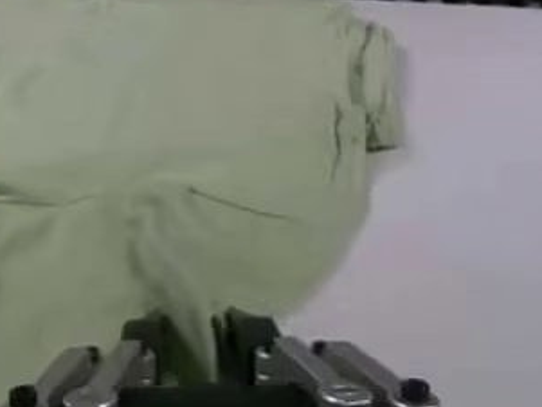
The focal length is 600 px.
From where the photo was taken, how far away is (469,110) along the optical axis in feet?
1.510

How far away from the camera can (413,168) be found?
0.398m

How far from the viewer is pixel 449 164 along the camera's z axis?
40.4 centimetres

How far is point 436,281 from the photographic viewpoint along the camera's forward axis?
12.56 inches

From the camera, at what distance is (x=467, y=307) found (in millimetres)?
307

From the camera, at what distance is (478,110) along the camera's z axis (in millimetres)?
461

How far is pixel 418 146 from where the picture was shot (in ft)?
1.370

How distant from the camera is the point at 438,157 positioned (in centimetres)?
40.9
